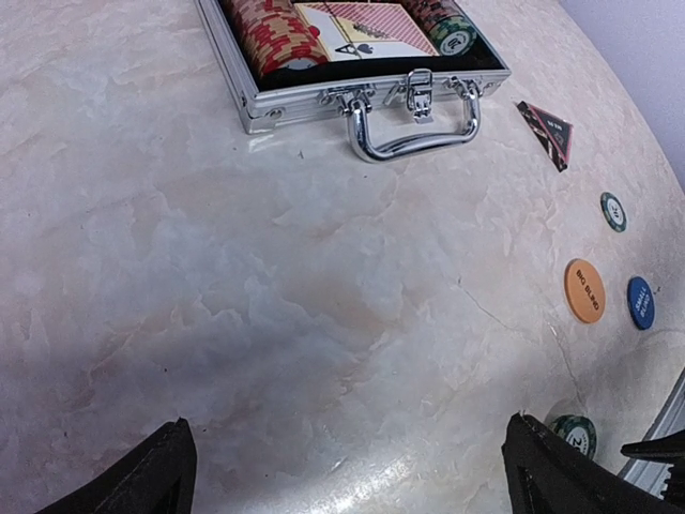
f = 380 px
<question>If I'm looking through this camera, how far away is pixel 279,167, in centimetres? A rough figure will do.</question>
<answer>20 cm</answer>
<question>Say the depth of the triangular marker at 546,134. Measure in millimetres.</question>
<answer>276 mm</answer>
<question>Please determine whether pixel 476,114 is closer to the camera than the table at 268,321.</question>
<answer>no</answer>
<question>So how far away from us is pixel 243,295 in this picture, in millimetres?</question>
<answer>171 mm</answer>
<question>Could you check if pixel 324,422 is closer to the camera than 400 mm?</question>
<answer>yes</answer>
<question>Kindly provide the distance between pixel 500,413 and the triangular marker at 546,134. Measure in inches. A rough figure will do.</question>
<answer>9 in</answer>
